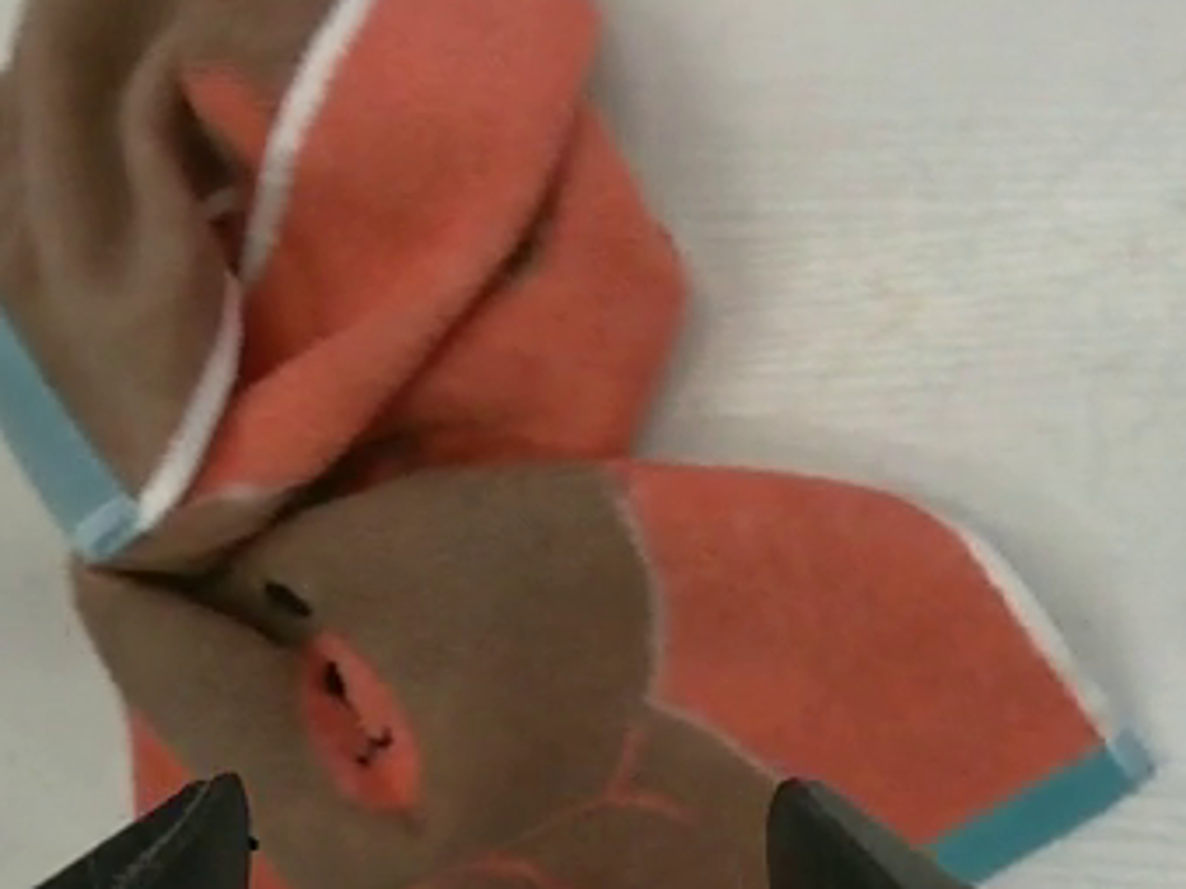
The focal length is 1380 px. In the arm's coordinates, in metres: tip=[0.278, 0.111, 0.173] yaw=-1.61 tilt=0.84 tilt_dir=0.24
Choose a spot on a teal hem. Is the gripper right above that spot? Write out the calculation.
Teal hem: at (1068, 799)
Where the gripper would land: (715, 685)
Offset right in the picture ≈ 0.071 m
Offset up in the picture ≈ -0.022 m
Picture right, in the arm's axes = (cos(yaw), sin(yaw)) = (cos(-1.61), sin(-1.61)) = (-0.039, -0.999)
Picture up, in the arm's axes = (-sin(yaw), cos(yaw)) = (0.999, -0.039)
Move = offset right * picture right + offset up * picture up = 0.071 * (-0.039, -0.999) + (-0.022) * (0.999, -0.039) = (-0.025, -0.070) m
Goal = tip + move = (0.278, 0.111) + (-0.025, -0.070) = (0.253, 0.041) m
Length of the move = sqrt((-0.025)^2 + (-0.070)^2) = 0.074 m
Lined up (within 0.02 m)? 0.074 >= 0.02, so no
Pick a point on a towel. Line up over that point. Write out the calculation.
Towel: at (292, 260)
Where the gripper would land: (715, 685)
Offset right in the picture ≈ -0.083 m
Offset up in the picture ≈ 0.087 m
Picture right, in the arm's axes = (cos(yaw), sin(yaw)) = (cos(-1.61), sin(-1.61)) = (-0.039, -0.999)
Picture up, in the arm's axes = (-sin(yaw), cos(yaw)) = (0.999, -0.039)
Move = offset right * picture right + offset up * picture up = -0.083 * (-0.039, -0.999) + 0.087 * (0.999, -0.039) = (0.090, 0.080) m
Goal = tip + move = (0.278, 0.111) + (0.090, 0.080) = (0.368, 0.191) m
Length of the move = sqrt(0.090^2 + 0.080^2) = 0.120 m
Lined up to begin with (within 0.02 m)? 0.120 >= 0.02, so no
